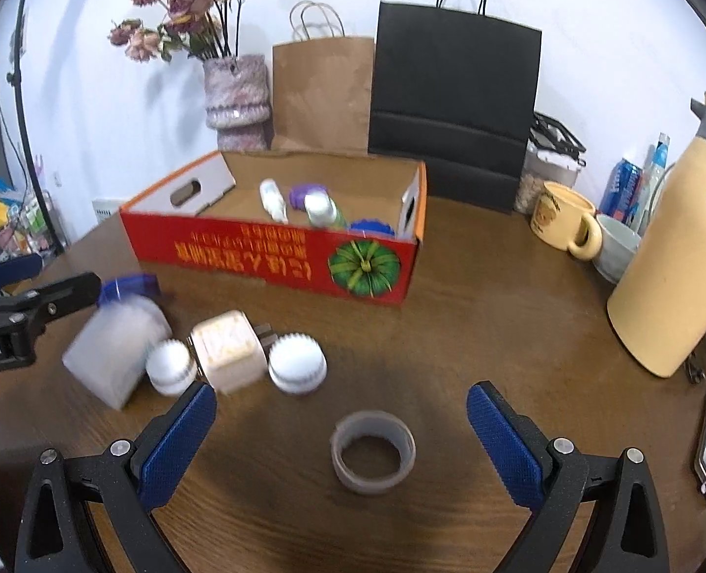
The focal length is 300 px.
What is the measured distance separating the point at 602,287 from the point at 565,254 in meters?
0.08

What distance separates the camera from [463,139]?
0.41 meters

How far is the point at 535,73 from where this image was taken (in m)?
0.30

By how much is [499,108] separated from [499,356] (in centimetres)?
36.5

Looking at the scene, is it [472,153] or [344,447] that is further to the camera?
[472,153]

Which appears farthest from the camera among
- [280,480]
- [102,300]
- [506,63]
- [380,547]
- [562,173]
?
[562,173]

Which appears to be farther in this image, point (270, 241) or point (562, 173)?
point (562, 173)

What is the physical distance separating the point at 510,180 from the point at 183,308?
484mm

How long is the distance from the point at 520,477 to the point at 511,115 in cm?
47.1

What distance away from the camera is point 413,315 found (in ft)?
0.85

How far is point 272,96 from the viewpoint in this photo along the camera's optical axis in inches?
19.69

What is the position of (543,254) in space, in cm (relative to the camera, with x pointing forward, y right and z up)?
(36.0, 26.6, 4.6)

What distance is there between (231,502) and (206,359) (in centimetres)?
9.2

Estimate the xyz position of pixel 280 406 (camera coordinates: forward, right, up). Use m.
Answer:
(0.187, -0.048, -0.080)

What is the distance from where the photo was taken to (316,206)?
0.662 feet

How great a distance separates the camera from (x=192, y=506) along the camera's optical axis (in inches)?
4.88

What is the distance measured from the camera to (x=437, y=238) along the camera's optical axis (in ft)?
1.20

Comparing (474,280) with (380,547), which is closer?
(380,547)

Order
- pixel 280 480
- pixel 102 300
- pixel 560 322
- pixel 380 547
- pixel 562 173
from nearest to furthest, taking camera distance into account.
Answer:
pixel 380 547 < pixel 280 480 < pixel 102 300 < pixel 560 322 < pixel 562 173

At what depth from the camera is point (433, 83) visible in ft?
1.21

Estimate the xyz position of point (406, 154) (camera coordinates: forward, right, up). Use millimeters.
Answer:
(448, 86, 212)

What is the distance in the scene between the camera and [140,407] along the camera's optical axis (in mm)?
168

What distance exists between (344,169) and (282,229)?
0.23 m
